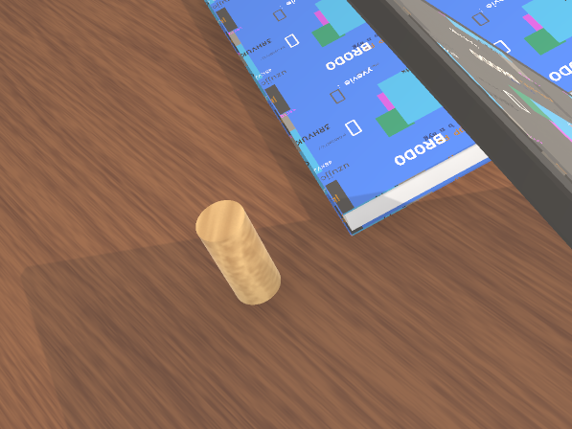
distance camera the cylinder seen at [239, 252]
Around 44.2 cm.
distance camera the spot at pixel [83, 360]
Around 48.3 cm.
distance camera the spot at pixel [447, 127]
Around 47.8 cm.
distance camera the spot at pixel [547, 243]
Around 44.1 cm.
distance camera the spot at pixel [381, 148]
Around 48.3 cm.
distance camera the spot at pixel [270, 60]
Around 55.0 cm.
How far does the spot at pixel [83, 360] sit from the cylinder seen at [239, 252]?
Around 10.2 cm.
